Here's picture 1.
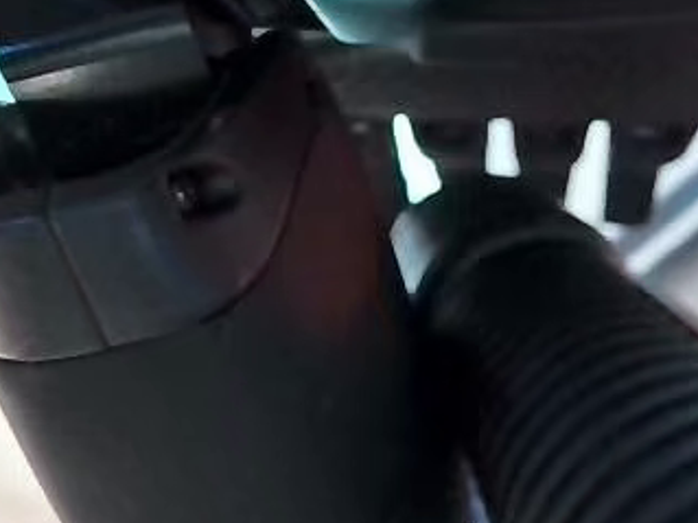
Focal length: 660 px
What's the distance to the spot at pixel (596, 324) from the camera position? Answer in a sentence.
I'd estimate 5.6 cm.
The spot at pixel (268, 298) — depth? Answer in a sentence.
That's 5.8 cm.
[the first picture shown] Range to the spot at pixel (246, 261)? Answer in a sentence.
The camera is 5.7 cm from the spot at pixel (246, 261).
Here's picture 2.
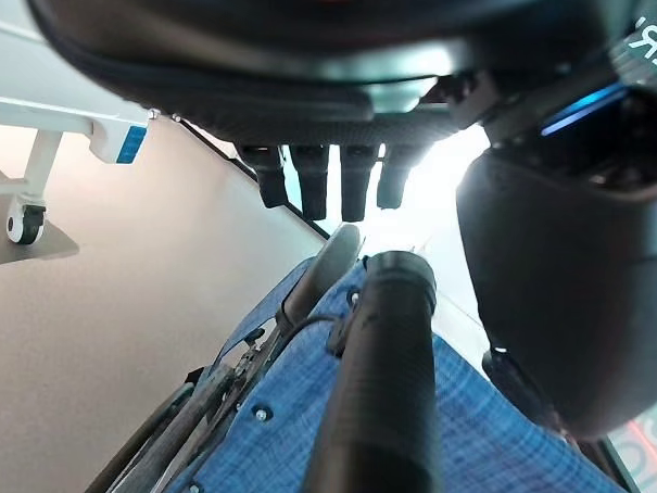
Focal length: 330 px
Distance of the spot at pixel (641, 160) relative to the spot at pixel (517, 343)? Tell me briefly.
Around 4.2 cm, point to point.
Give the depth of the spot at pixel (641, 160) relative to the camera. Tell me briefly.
Close to 4.3 cm.
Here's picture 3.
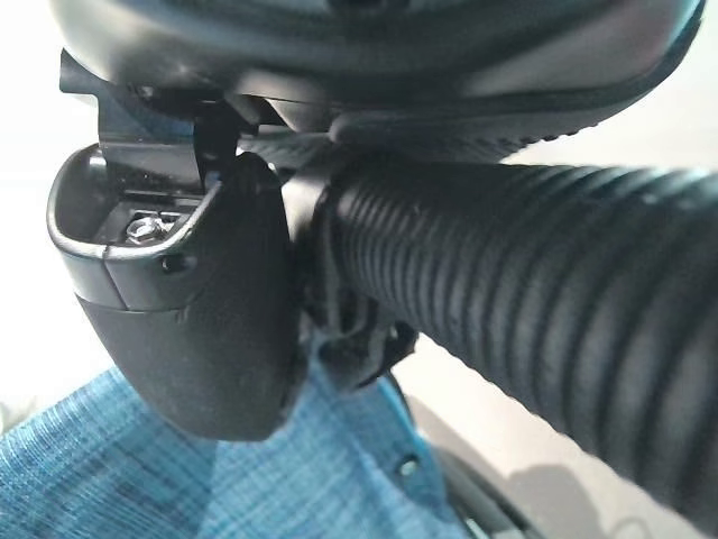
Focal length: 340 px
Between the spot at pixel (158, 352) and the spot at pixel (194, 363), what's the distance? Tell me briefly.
0.7 cm or so.
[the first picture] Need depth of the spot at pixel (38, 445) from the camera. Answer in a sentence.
That's 6.3 cm.
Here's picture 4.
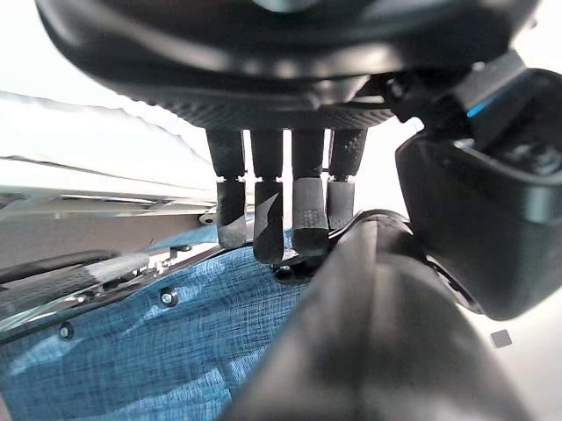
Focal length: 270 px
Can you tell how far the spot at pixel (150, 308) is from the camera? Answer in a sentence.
The depth is 21.4 cm.
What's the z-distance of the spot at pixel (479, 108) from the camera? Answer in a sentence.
The depth is 5.4 cm.
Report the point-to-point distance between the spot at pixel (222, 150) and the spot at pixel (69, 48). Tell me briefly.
Roughly 7.3 cm.
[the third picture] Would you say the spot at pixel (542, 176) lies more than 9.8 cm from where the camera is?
No.
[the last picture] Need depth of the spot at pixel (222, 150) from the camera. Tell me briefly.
Approximately 12.0 cm.
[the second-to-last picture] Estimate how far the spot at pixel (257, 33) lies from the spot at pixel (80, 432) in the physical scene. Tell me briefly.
About 10.4 cm apart.
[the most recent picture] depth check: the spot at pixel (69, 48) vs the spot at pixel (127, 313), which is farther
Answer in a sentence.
The spot at pixel (127, 313) is further away.
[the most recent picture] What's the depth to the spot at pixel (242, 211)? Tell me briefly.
13.2 cm, roughly.
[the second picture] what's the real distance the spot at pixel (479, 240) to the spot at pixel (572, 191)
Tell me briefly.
About 1.9 cm, straight-line.
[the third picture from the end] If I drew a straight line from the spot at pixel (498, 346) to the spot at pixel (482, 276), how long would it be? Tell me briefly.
Straight line: 2.2 cm.
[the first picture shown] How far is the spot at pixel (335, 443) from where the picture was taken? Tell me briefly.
Roughly 6.2 cm.
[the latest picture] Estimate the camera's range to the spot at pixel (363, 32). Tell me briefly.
Approximately 4.4 cm.
